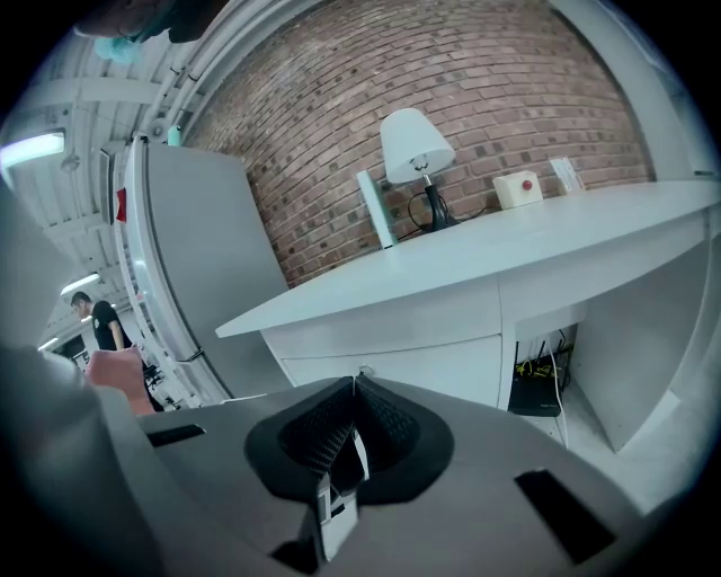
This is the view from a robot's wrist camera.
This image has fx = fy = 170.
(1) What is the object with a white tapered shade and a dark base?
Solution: A table lamp
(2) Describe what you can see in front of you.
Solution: Beyond my black gripper fingers there is a white desk holding a lamp and a few small items against a brick wall, with a tall grey cabinet or fridge beside it and a person in a dark shirt in the background on the left.
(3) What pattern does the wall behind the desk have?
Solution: Reddish-brown brickwork
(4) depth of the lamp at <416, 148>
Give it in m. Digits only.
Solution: 0.326
